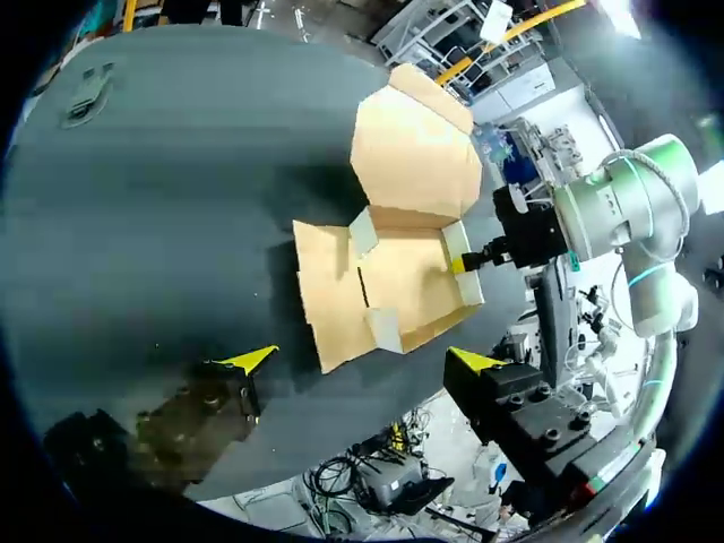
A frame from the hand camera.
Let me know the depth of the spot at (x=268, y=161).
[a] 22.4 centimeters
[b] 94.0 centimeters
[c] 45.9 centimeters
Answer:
a
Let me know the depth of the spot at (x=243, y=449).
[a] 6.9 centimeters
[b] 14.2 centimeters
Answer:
b
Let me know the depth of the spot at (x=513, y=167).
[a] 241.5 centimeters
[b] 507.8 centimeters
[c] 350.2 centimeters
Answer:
c
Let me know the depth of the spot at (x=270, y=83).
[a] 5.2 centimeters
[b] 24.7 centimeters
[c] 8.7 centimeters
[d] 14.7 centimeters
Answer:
b
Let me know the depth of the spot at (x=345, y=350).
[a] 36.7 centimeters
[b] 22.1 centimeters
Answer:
b
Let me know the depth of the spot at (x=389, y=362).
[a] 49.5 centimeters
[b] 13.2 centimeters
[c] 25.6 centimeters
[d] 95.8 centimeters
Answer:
c
